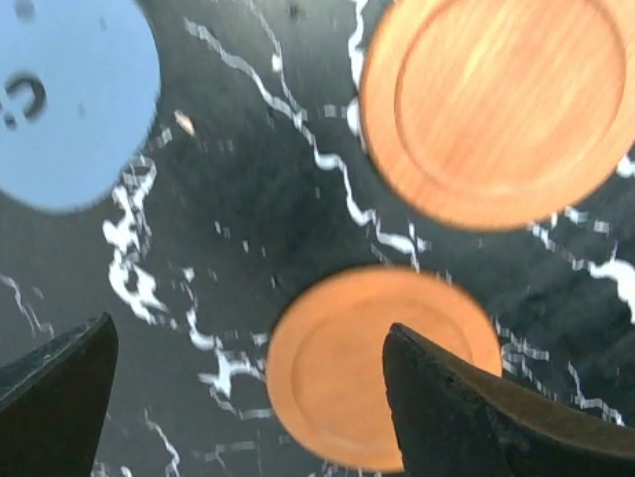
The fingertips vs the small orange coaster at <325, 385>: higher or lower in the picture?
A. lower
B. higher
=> B
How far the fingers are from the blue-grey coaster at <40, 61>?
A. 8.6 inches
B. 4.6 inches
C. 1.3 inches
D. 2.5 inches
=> B
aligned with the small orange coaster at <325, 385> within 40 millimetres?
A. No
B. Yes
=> A
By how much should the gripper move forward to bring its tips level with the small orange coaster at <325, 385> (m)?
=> 0.019 metres
